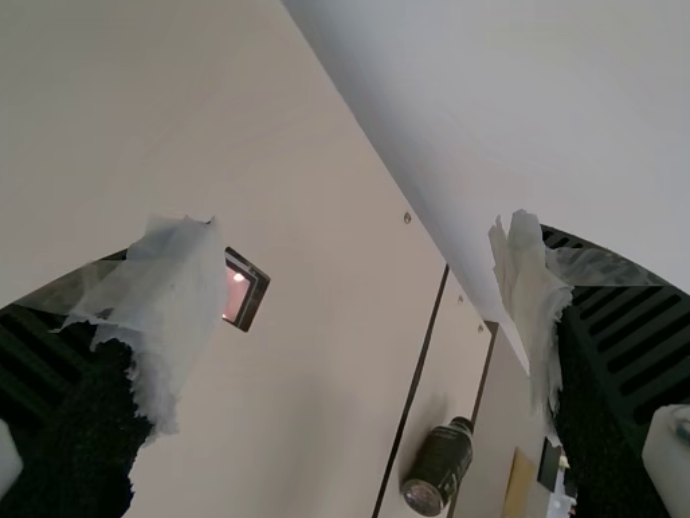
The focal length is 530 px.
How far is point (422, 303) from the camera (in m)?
0.76
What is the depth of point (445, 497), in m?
0.74
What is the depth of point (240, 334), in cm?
44.4
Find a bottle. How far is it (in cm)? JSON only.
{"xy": [436, 467], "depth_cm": 74.8}
